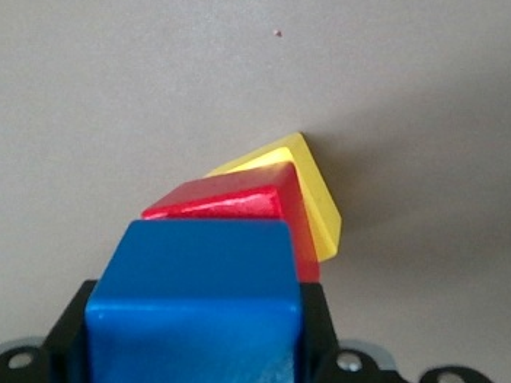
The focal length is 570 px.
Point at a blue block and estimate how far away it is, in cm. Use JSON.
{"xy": [195, 302], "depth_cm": 12.6}
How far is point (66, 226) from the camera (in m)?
0.31
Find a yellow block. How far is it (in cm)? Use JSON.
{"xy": [291, 149], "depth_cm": 24.7}
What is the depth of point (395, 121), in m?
0.27
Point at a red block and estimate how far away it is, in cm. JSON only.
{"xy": [262, 192], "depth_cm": 17.8}
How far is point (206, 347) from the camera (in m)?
0.13
